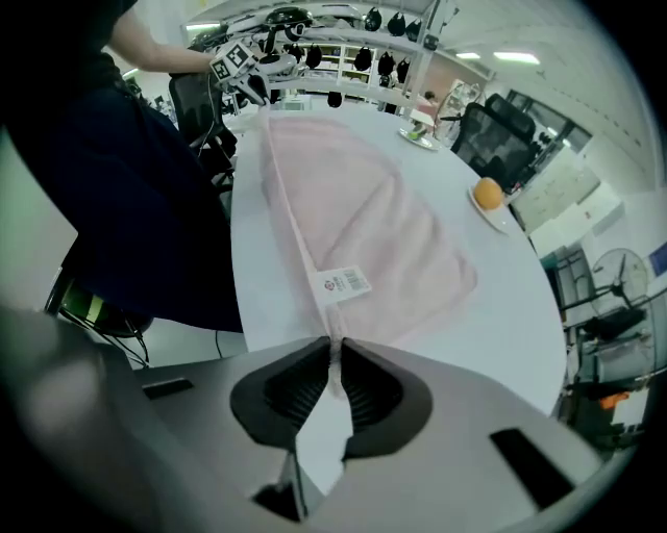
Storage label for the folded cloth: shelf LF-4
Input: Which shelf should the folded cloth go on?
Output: Shelf LF-4
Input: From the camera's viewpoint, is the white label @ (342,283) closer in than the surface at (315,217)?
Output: Yep.
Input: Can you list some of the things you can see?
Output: Pink cloth, white table, plates, orange fruit, office chairs, a fan, a person
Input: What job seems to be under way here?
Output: Two grippers seem to be holding a pink cloth, perhaps to fold or spread it out.
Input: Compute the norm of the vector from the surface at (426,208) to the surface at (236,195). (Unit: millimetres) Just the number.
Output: 335
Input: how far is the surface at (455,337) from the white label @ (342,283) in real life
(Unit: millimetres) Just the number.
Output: 165
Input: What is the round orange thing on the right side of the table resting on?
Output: It is resting on a white plate.
